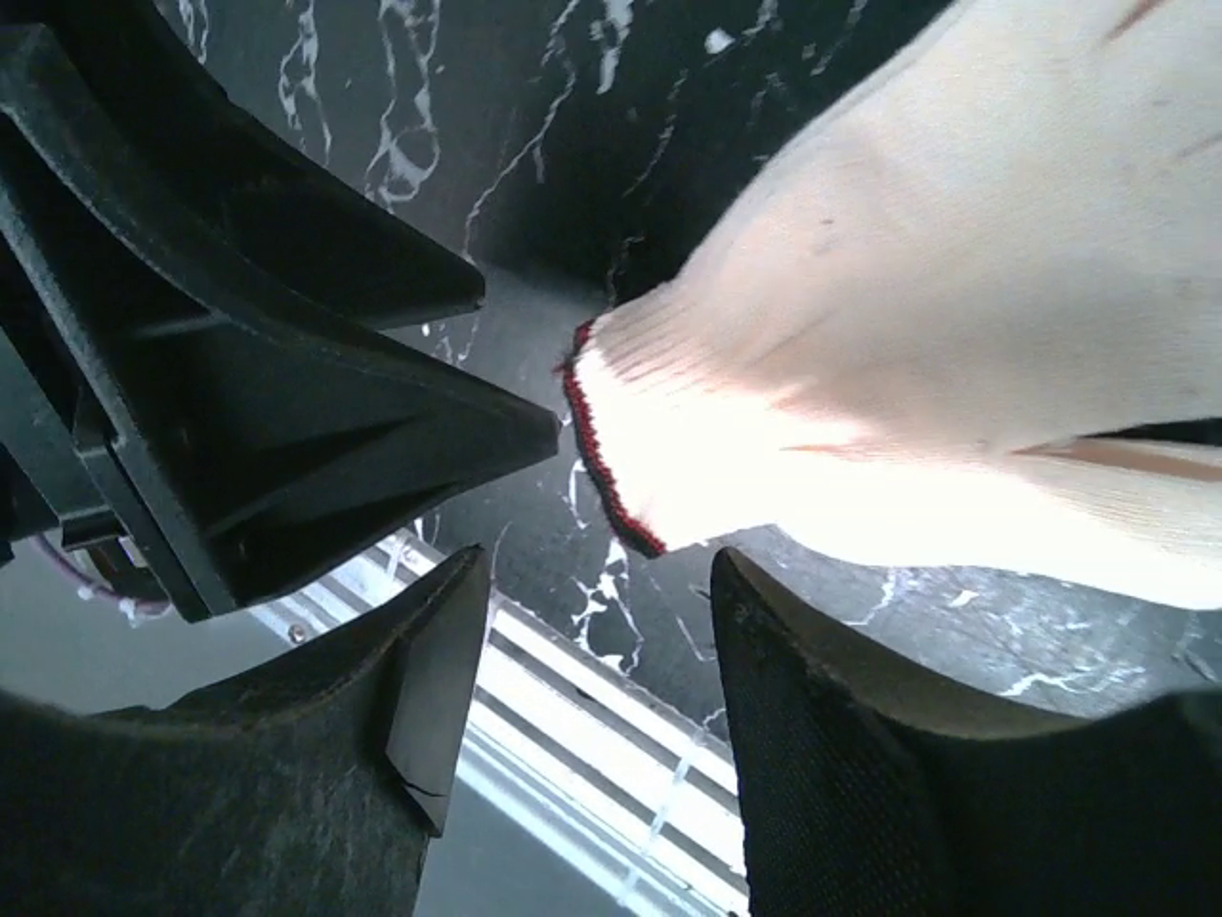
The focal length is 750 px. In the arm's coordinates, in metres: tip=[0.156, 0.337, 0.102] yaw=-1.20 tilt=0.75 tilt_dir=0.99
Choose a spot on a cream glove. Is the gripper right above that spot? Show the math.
Cream glove: pixel (965, 281)
Going straight down, the gripper lands at: (718, 480)
Gap right in the picture: about 0.054 m
Gap up in the picture: about 0.054 m
Picture right, in the arm's axes = (cos(yaw), sin(yaw)) = (cos(-1.20), sin(-1.20)) = (0.362, -0.932)
Picture up, in the arm's axes = (-sin(yaw), cos(yaw)) = (0.932, 0.362)
Move = gap right * picture right + gap up * picture up = 0.054 * (0.362, -0.932) + 0.054 * (0.932, 0.362) = (0.070, -0.031) m
Goal = tip + move = (0.156, 0.337) + (0.070, -0.031) = (0.226, 0.306) m
Length of the move = sqrt(0.070^2 + (-0.031)^2) = 0.077 m
Lined up (within 0.02 m)? 0.077 >= 0.02, so no
